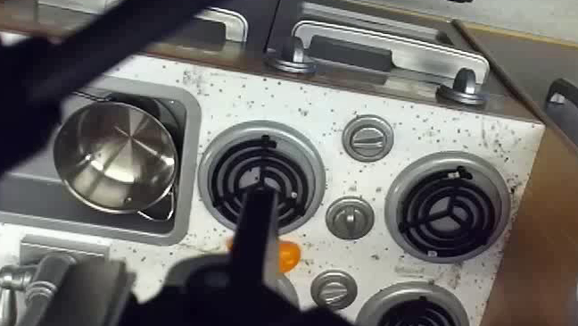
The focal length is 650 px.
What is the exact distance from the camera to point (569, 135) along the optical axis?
26.35 inches

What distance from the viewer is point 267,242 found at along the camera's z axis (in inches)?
5.10

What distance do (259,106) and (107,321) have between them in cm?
56.6

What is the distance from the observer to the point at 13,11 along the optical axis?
0.673 metres

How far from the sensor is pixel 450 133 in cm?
66.0

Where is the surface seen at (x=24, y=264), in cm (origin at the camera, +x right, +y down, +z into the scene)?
(-29.6, 11.4, 77.2)

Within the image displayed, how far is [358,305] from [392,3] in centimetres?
62.1

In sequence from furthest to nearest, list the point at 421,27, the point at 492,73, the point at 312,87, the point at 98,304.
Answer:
the point at 421,27
the point at 492,73
the point at 312,87
the point at 98,304

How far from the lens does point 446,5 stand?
115.8 cm

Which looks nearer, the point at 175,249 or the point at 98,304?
the point at 98,304

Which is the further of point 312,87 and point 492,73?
point 492,73

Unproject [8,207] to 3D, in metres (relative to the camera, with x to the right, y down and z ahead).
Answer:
(-0.309, 0.049, 0.759)

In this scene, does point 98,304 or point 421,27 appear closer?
point 98,304

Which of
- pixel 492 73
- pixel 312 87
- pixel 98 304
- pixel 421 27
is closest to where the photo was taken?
pixel 98 304

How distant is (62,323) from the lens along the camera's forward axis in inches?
4.09

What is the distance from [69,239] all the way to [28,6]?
0.254 m

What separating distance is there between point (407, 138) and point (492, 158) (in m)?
0.094

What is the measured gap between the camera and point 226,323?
10.5cm

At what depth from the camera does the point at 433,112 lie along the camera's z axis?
65.3 centimetres

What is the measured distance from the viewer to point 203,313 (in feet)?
0.358

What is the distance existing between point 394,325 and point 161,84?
373 mm

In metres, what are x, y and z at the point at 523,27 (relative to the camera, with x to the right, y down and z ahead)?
(0.432, -0.250, 1.166)

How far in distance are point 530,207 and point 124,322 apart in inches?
24.82
